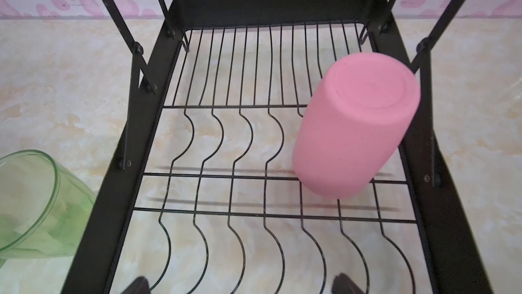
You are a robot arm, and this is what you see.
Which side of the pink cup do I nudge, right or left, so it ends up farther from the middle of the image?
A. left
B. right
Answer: A. left
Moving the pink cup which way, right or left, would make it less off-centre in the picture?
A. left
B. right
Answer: A. left
